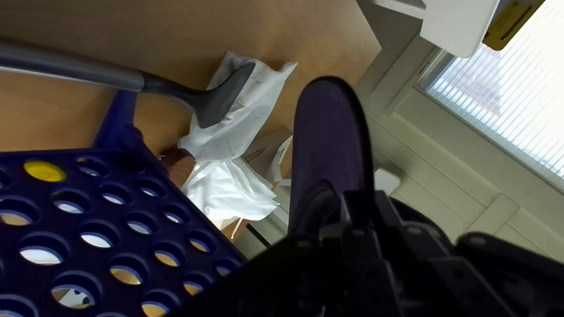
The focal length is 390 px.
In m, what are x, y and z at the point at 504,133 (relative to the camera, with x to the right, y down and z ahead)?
(0.795, -0.090, 1.351)

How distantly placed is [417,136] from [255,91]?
1081 mm

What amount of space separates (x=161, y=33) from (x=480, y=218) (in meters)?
1.327

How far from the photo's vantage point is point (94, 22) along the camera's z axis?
0.281 metres

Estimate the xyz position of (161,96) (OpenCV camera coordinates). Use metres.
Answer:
(-0.117, -0.060, 0.381)

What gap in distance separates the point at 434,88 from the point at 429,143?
20.8cm

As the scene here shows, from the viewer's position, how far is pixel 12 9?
0.239 m

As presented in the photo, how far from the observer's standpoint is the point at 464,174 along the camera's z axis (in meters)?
1.367

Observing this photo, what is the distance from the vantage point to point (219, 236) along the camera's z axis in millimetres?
304

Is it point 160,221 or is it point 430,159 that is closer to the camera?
point 160,221

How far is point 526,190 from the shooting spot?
1291 mm

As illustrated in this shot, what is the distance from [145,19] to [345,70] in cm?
47.4

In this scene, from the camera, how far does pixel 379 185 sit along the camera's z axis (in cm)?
138.8

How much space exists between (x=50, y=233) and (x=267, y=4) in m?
0.302

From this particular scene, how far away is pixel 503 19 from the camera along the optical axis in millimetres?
1270

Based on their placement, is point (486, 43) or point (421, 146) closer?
point (486, 43)

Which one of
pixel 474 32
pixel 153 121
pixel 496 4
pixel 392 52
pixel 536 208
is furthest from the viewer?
pixel 392 52

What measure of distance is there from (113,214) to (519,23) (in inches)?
55.96

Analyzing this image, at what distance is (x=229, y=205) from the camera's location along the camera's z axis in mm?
618

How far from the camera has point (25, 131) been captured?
0.983 feet

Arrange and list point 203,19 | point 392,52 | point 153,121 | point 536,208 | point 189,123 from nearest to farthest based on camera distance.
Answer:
1. point 203,19
2. point 153,121
3. point 189,123
4. point 536,208
5. point 392,52

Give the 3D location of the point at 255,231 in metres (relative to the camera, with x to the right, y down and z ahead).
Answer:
(-0.109, 0.308, 1.632)

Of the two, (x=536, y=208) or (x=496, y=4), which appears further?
(x=536, y=208)
